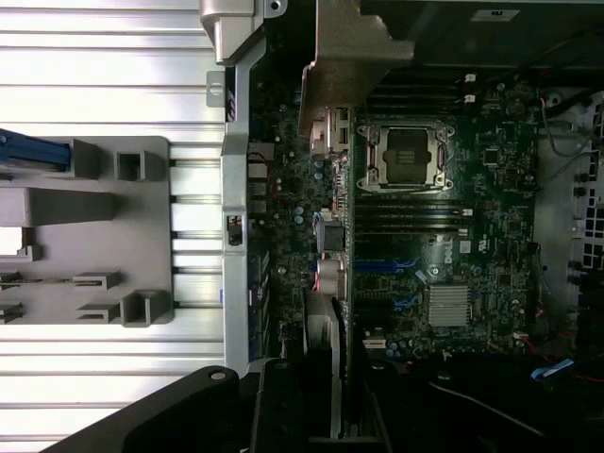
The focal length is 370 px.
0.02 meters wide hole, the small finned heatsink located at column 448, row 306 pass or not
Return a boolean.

false

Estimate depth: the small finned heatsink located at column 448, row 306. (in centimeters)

40.1

